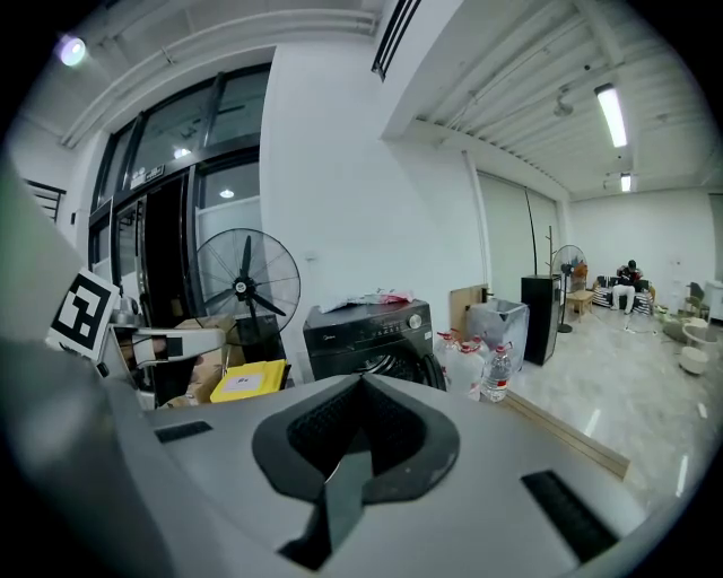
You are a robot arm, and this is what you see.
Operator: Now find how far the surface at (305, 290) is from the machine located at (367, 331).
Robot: 2.7 ft.
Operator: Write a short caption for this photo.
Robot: Gripper's wide view of a bright room
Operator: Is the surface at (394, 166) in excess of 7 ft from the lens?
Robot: No.
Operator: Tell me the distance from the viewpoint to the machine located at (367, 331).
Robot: 2.3 ft.
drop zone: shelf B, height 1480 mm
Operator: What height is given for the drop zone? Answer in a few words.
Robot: 1480 mm
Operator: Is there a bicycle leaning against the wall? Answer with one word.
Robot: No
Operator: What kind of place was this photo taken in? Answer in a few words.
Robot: A large white-walled indoor room
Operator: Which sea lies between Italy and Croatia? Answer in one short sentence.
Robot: The Adriatic Sea lies between Italy and Croatia.
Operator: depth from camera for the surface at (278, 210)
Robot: 4.1 ft.
